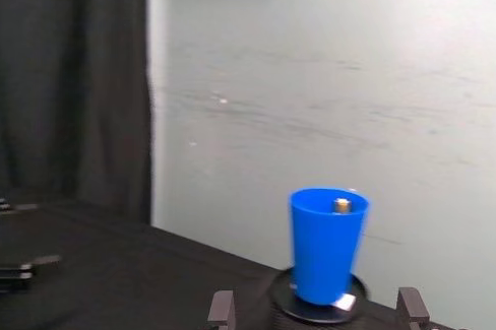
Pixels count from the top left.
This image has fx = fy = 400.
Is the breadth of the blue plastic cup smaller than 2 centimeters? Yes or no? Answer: No.
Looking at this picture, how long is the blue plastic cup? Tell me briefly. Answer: Along its longest axis, the blue plastic cup measures 9.5 centimeters.
